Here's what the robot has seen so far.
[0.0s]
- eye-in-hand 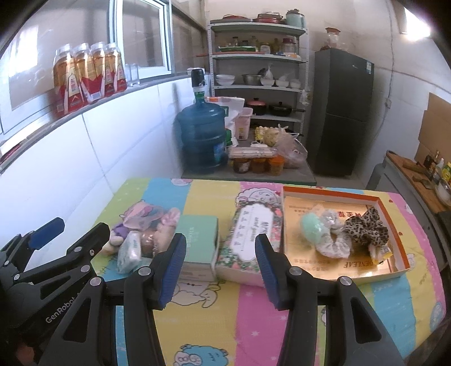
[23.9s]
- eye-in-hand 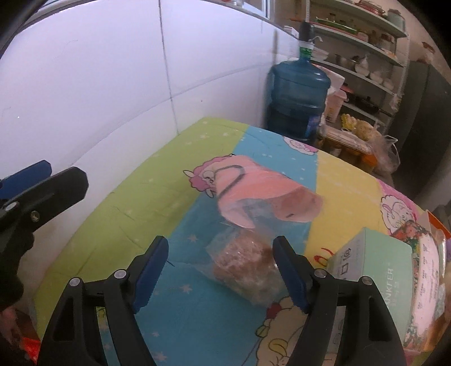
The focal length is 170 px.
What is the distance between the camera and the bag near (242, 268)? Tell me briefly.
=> It's 12.0 cm away.
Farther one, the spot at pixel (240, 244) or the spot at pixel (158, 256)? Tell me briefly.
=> the spot at pixel (240, 244)
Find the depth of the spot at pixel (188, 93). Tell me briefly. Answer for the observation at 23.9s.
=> Depth: 27.8 cm.
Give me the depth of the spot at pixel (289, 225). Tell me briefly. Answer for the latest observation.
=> Depth: 17.0 cm.
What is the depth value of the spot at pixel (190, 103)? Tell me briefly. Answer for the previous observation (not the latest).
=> Estimated at 108.5 cm.
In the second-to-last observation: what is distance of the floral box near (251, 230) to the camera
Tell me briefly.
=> The depth is 26.0 cm.
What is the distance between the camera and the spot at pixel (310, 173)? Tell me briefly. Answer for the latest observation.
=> Close to 21.9 cm.
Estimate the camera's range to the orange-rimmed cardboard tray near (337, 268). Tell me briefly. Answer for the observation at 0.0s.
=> The depth is 24.1 cm.
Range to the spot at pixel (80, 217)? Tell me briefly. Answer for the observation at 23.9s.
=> I'd say 17.2 cm.
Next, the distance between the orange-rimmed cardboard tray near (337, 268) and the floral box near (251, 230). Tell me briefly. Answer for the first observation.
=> Around 18.1 cm.
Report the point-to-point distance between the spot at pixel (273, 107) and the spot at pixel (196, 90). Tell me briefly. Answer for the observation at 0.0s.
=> It comes to 123.3 cm.
